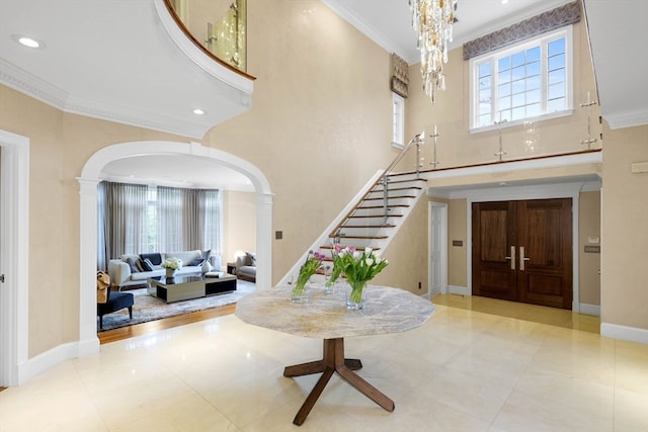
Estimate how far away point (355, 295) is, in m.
2.561
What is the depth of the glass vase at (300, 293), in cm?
284.2
